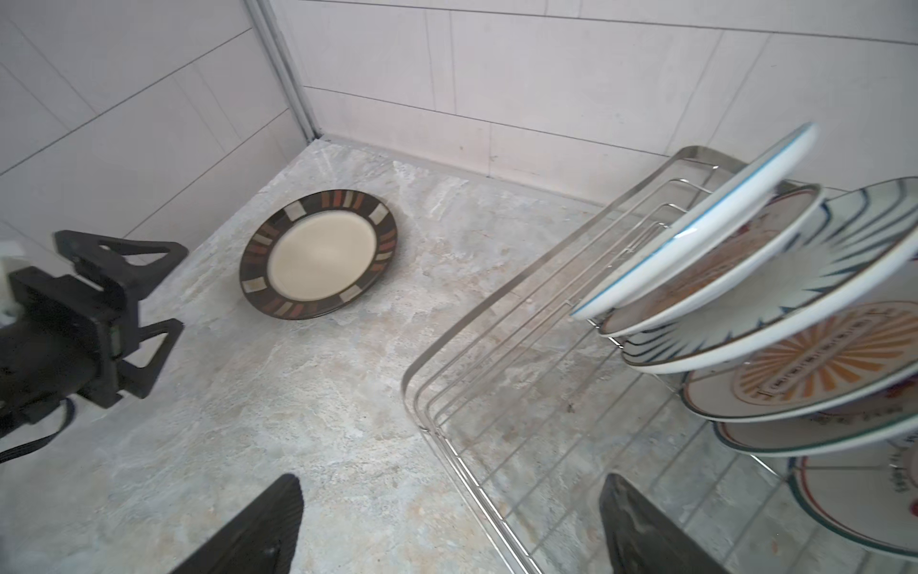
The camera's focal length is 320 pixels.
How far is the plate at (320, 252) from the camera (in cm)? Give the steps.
Real size ≈ 22.1 cm
Edge pixels: (241, 286), (394, 221)
Size in pixels = √((394 − 241)² + (286 − 221)²) = 166 px
Distance from the camera = focal length × real size ÷ size in pixels = 320 × 22.1 ÷ 166 = 42.6 cm
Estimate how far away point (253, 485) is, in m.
0.327
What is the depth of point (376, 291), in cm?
43.4
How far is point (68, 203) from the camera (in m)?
0.427
